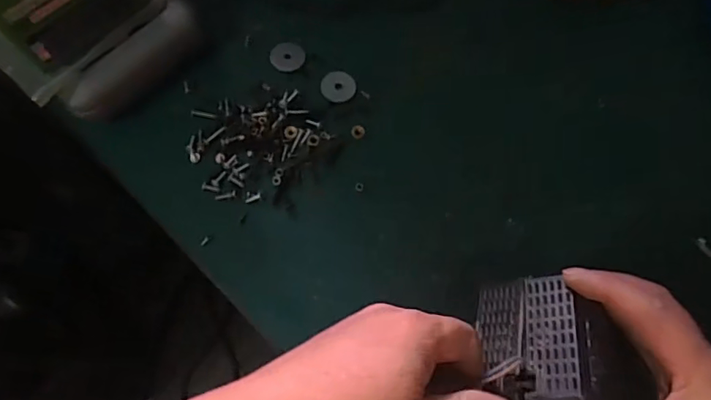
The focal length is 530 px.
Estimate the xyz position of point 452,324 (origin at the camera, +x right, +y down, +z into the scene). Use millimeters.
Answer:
(45, 58, 249)

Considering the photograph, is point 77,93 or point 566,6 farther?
point 566,6

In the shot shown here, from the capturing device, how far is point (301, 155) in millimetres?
435

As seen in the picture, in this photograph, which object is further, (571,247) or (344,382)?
(571,247)

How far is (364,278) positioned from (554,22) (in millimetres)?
286

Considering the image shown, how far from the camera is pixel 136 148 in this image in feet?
1.37

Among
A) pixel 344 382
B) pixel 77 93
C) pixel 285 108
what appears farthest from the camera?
pixel 285 108

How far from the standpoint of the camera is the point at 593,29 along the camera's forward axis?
46.6cm

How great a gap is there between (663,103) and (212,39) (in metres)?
0.39

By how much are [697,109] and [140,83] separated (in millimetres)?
459

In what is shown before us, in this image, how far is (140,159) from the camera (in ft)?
1.37

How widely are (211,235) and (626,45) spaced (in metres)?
0.38

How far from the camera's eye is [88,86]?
39.9 centimetres

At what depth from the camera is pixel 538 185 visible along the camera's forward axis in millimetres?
440

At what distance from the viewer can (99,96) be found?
40.6 centimetres

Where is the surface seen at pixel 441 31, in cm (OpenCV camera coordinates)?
(7.8, -15.3, 48.2)

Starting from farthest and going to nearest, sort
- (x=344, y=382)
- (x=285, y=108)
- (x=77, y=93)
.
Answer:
(x=285, y=108), (x=77, y=93), (x=344, y=382)

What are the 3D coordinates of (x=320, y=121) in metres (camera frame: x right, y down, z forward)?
(-0.030, -0.065, 0.442)

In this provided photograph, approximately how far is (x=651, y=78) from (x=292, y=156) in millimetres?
310

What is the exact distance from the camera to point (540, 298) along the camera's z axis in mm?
285

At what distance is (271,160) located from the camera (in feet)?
1.42

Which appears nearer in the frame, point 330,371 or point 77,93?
point 330,371

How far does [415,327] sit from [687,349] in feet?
0.42
